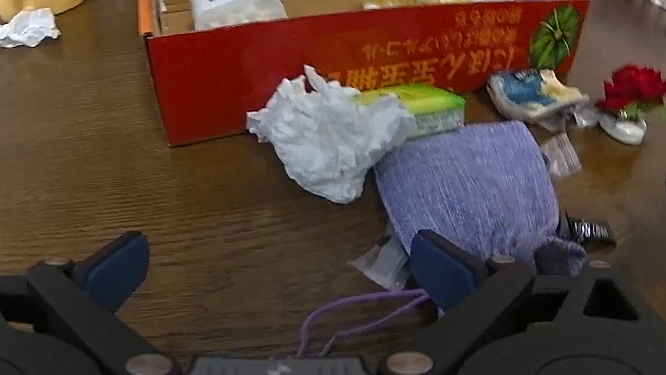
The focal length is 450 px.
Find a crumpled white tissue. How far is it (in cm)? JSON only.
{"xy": [325, 138], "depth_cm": 20.9}
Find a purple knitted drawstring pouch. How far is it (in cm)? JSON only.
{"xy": [468, 186], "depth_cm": 19.0}
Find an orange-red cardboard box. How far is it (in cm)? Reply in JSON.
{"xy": [343, 61], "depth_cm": 25.2}
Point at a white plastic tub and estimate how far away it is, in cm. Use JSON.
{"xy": [236, 7], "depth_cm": 32.0}
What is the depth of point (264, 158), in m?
0.248
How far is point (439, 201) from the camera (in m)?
0.189
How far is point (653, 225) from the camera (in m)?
0.186
